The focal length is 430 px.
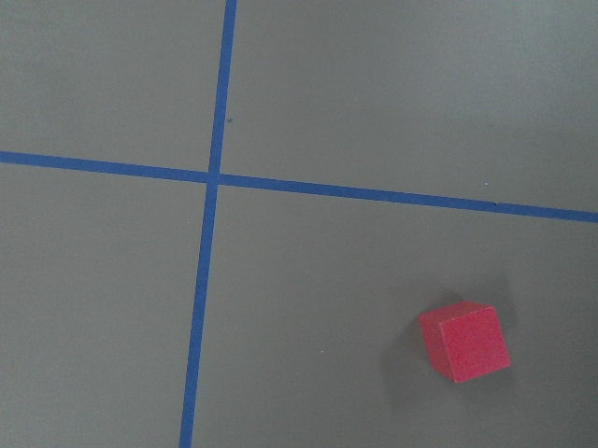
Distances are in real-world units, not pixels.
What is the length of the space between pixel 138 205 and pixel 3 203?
0.11 metres

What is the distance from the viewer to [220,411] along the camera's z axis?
1.225 ft

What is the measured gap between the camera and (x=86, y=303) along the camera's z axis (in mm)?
369

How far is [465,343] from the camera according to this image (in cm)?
34.7

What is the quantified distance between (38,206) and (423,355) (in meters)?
0.36

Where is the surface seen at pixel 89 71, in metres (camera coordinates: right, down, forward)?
(-0.185, -0.137, 0.383)

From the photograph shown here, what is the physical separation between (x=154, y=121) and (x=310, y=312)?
219 millimetres

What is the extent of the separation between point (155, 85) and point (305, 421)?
1.069ft

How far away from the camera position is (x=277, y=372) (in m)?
0.38

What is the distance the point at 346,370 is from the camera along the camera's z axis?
0.39 m

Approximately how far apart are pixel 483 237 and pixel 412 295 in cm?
8.8

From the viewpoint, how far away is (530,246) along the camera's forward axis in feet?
1.35

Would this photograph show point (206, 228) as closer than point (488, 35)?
Yes

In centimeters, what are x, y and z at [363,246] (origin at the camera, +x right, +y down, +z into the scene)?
(5.9, 1.9, 39.6)

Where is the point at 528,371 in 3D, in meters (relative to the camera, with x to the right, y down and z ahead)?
(0.214, 0.136, 0.403)

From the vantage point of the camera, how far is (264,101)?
397 mm

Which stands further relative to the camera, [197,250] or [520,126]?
[520,126]

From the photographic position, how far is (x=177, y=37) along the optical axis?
1.288ft

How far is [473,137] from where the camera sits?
0.41 meters

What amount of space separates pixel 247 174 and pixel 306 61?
0.12 m

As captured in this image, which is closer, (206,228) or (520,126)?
(206,228)
